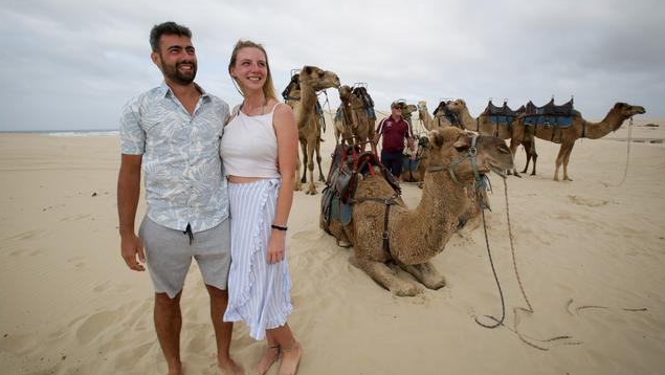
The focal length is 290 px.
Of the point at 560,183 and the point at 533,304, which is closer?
the point at 533,304

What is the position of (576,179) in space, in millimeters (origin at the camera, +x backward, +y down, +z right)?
(-9714, -264, 8195)

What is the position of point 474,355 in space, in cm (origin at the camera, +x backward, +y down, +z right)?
(-246, 144, 121)

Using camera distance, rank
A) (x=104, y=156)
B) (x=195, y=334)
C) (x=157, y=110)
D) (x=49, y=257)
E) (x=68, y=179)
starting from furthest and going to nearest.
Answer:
(x=104, y=156) → (x=68, y=179) → (x=49, y=257) → (x=195, y=334) → (x=157, y=110)

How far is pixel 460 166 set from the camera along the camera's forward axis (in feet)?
7.94

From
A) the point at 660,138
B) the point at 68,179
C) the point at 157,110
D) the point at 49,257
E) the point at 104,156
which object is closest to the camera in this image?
the point at 157,110

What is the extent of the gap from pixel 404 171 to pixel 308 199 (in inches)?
129

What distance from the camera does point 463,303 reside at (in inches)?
123

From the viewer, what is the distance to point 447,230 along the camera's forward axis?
2671 mm

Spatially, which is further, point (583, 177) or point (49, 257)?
point (583, 177)

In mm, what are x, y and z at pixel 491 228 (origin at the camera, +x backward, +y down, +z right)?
(-5134, 737, 2832)

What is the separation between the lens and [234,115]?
201 cm

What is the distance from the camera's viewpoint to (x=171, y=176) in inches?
68.7

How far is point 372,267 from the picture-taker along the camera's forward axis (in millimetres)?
3352

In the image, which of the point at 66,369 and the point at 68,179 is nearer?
the point at 66,369

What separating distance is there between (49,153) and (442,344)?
18.0 m

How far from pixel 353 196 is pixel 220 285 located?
210 cm

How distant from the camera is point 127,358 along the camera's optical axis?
2.48 meters

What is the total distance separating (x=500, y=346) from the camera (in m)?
2.55

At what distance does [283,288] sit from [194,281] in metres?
1.99

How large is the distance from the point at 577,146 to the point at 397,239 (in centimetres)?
2047

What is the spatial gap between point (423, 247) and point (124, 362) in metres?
2.87

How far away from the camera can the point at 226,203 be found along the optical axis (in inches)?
76.8
